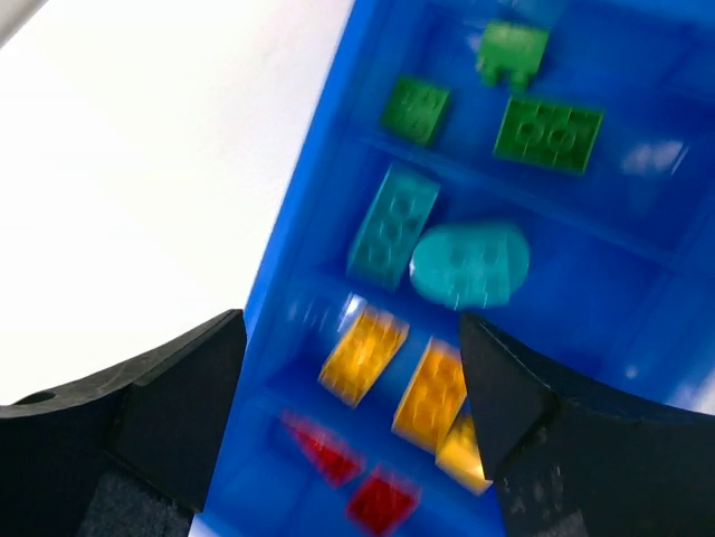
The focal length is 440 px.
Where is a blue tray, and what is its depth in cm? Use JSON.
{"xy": [615, 301], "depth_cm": 24.6}
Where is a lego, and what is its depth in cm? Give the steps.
Pixel: (547, 134)
Opposite edges: (502, 124), (594, 144)
Span in pixels = sqrt((594 - 502)^2 + (144 - 124)^2) = 94 px
Actual span: about 4.7 cm
Depth = focal length * actual span / span in pixels = 440 * 4.7 / 94 = 22.0 cm
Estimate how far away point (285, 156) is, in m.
0.30
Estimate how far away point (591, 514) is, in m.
0.07
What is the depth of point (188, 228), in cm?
33.3
